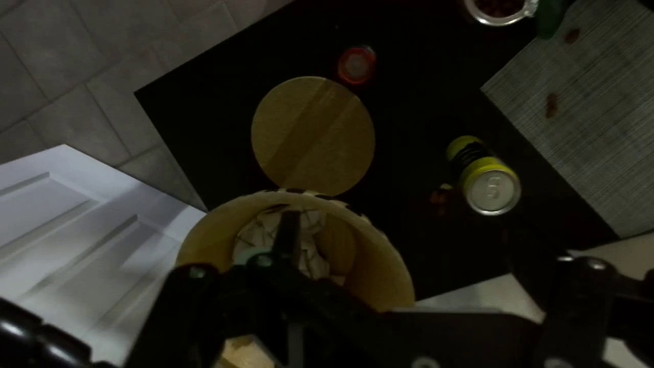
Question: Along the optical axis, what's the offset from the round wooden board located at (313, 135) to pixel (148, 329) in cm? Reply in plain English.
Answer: Just about -45.9cm.

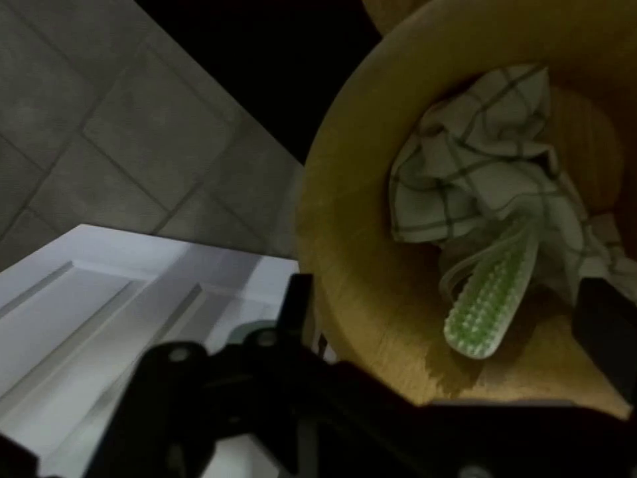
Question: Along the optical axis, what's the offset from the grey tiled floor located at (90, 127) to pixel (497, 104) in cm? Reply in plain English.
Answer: Just about -98.7cm.

